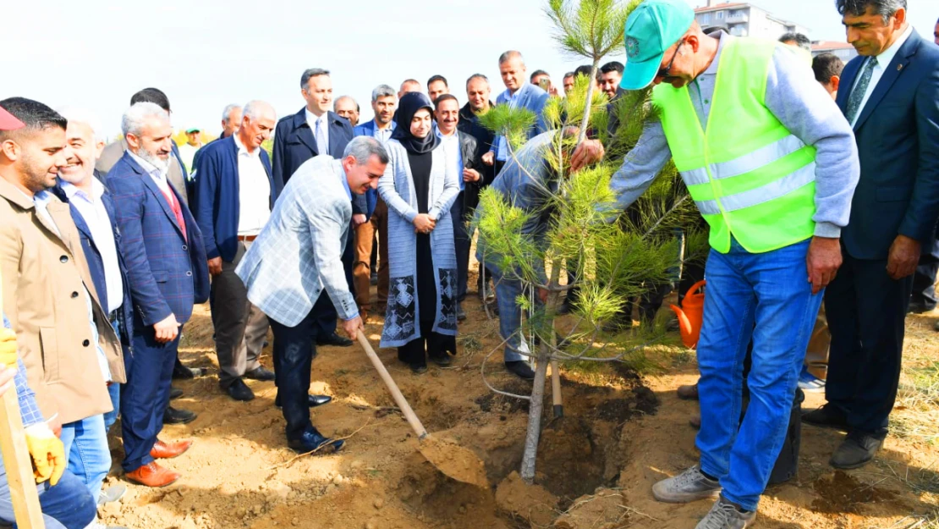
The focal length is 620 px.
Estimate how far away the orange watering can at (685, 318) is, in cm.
264.6
